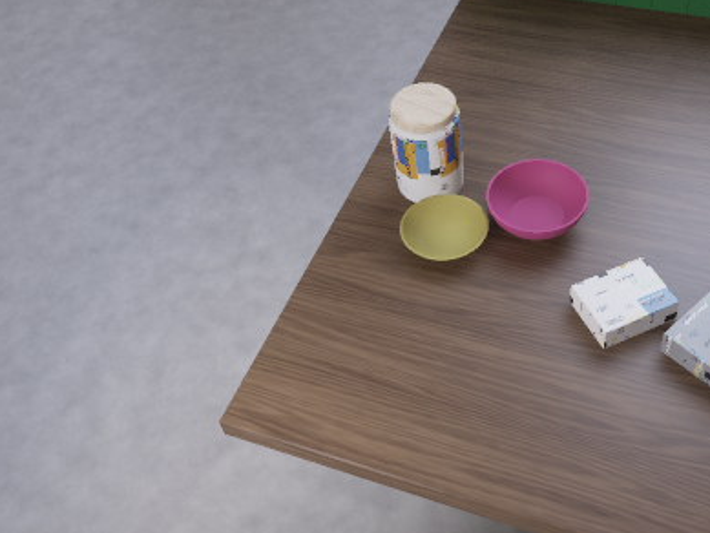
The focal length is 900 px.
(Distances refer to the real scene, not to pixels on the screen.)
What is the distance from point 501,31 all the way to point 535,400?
25.06 inches

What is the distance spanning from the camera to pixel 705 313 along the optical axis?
36.38 inches

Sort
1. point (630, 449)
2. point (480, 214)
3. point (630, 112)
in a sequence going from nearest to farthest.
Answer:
point (630, 449) → point (480, 214) → point (630, 112)

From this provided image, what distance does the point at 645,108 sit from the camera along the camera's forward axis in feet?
3.871

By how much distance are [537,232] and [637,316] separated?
5.99 inches

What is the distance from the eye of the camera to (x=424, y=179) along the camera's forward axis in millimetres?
1082

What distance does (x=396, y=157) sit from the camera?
1.085m

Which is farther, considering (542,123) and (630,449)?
(542,123)

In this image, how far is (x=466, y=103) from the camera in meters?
1.236

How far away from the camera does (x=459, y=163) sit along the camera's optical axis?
3.575 ft

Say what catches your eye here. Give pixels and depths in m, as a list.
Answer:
- jar (426, 141): 1.034 m
- bowl (444, 227): 1.089 m

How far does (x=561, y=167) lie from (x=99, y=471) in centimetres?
134.3

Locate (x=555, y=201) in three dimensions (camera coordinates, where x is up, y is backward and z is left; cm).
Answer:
(8.0, -109.0, -24.7)

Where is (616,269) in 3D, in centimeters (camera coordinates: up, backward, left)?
(-0.3, -97.9, -28.9)

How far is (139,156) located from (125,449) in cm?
97.0

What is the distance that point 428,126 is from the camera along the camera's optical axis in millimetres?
1021

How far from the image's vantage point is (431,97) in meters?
1.048

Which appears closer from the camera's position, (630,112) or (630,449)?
(630,449)
